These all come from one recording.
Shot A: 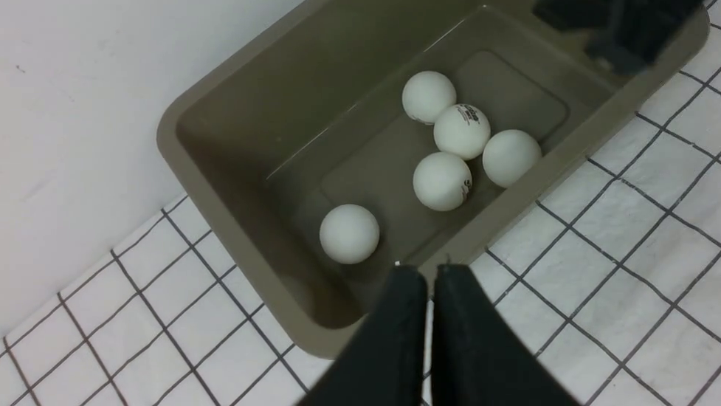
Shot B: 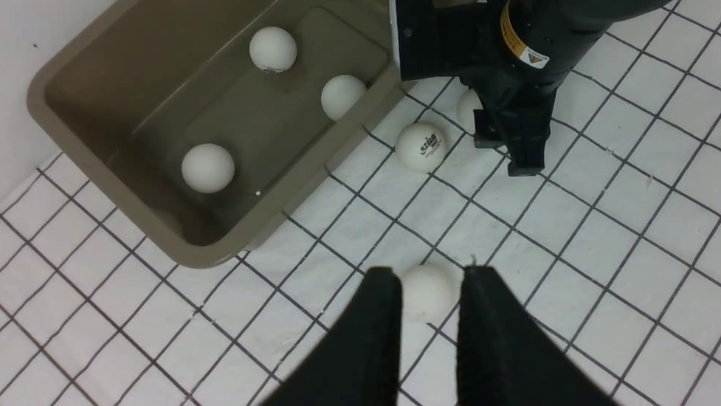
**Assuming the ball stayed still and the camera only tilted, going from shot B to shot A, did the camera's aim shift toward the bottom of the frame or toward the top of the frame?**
Toward the top of the frame

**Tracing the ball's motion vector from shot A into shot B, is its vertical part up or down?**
Up

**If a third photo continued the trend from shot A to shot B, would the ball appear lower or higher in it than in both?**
Higher

